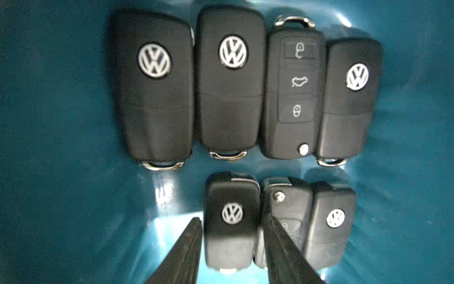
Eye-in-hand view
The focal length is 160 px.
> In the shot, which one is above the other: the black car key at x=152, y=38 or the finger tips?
the black car key at x=152, y=38
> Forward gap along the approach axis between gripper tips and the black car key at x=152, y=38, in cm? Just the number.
1.5
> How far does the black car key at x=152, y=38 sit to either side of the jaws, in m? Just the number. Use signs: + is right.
-0.033
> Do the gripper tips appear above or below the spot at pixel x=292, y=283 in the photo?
above
